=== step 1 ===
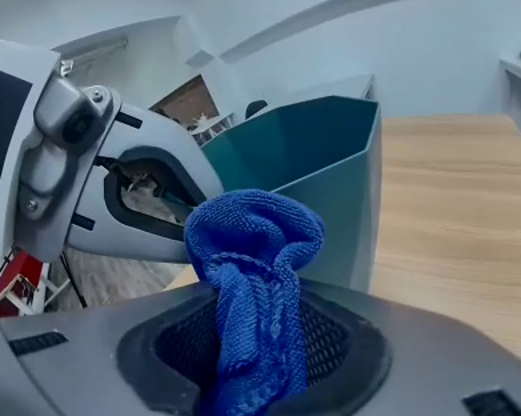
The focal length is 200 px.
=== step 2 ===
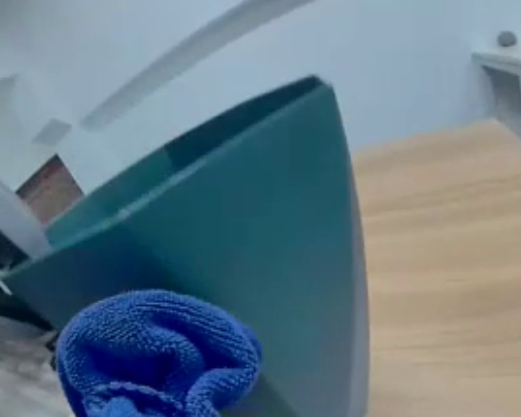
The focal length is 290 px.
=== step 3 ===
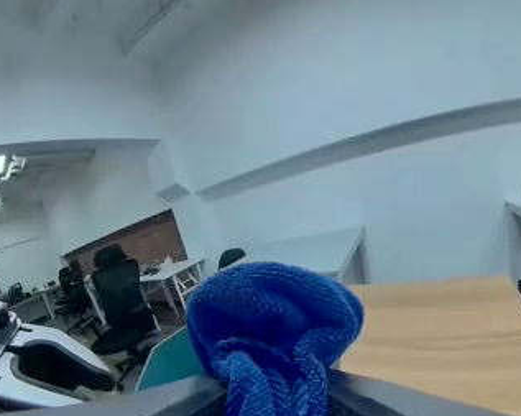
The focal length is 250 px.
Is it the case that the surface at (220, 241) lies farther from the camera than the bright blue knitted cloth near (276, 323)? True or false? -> true
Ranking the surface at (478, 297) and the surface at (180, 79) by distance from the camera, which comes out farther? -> the surface at (180, 79)
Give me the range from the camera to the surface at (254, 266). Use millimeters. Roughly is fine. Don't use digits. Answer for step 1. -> seventy-six millimetres
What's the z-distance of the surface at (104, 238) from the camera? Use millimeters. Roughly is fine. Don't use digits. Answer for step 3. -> four thousand one hundred one millimetres
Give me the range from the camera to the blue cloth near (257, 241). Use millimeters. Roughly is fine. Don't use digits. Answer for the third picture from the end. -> eighty-two millimetres
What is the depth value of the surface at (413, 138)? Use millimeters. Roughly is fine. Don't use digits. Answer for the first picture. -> five hundred fifty-six millimetres
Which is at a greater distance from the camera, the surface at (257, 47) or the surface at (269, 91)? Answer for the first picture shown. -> the surface at (269, 91)
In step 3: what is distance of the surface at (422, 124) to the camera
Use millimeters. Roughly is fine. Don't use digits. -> one thousand six hundred ninety-nine millimetres
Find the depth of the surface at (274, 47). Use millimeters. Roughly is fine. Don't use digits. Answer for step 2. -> one thousand nine hundred forty-eight millimetres
